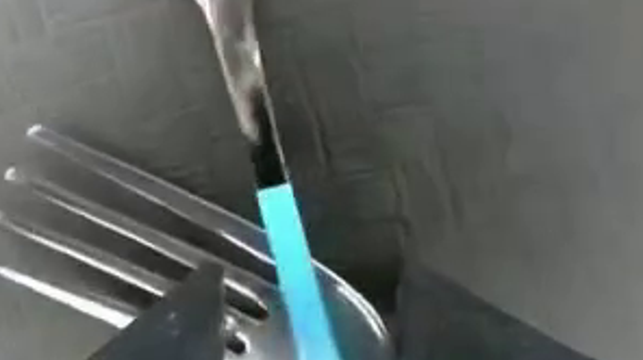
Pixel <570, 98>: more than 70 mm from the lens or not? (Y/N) Y
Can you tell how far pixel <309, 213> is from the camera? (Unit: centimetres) Roughly 10.6 cm
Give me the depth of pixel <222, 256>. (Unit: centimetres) Roughly 10.6 cm
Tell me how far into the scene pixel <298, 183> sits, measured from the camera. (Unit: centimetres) Roughly 10.5 cm
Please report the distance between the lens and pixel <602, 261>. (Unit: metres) Roughly 0.112 m
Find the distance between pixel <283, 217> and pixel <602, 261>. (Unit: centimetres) Roughly 5.0 cm
